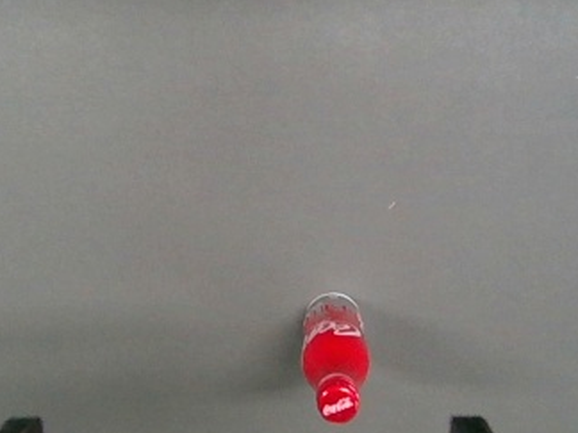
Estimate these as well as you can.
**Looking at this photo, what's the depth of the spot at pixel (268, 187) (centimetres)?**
62.2cm

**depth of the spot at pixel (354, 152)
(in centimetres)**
61.5cm

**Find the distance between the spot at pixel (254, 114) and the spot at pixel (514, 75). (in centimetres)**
22.5cm

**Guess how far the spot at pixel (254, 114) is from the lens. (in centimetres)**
61.1cm

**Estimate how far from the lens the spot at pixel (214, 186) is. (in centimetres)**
62.2cm

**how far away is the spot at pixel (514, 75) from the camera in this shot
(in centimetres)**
60.0cm

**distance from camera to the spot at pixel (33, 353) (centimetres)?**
65.1cm

